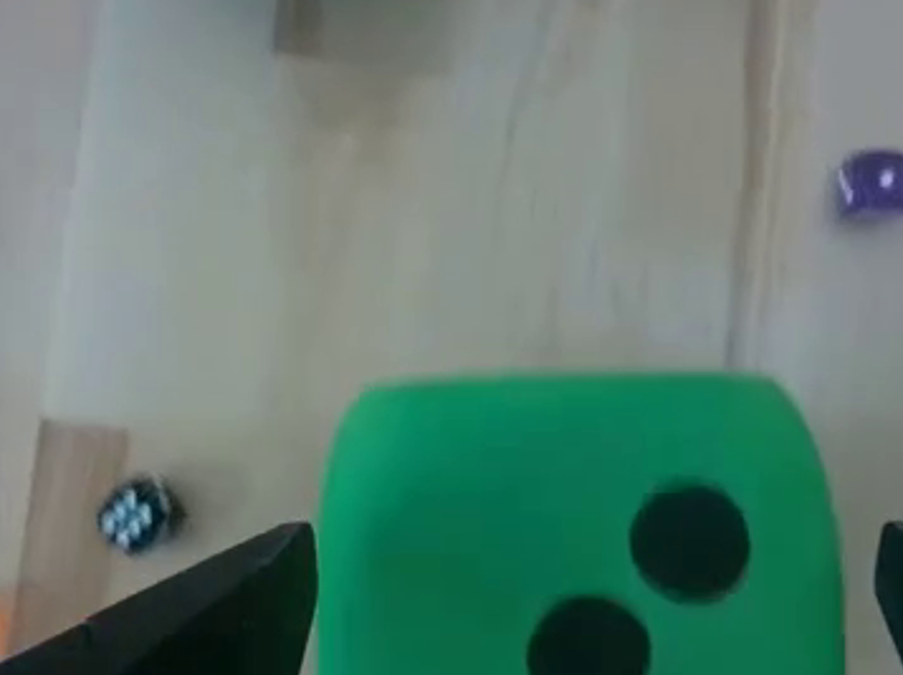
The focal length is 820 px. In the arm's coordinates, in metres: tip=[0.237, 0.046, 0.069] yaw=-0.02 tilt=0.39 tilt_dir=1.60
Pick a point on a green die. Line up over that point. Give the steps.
Green die: at (580, 565)
Where the gripper would land: (601, 547)
Gap right in the image ≈ -0.003 m
Gap up in the image ≈ -0.002 m
Image right, in the arm's axes = (cos(yaw), sin(yaw)) = (cos(-0.02), sin(-0.02)) = (1.000, -0.020)
Image up, in the arm's axes = (-sin(yaw), cos(yaw)) = (0.020, 1.000)
Move = gap right * image right + gap up * image up = -0.003 * (1.000, -0.020) + (-0.002) * (0.020, 1.000) = (-0.003, -0.002) m
Target = tip + move = (0.237, 0.046) + (-0.003, -0.002) = (0.234, 0.044) m
Distance to move = sqrt((-0.003)^2 + (-0.002)^2) = 0.004 m
Lined up already (within 0.02 m)? 0.004 < 0.02, so yes
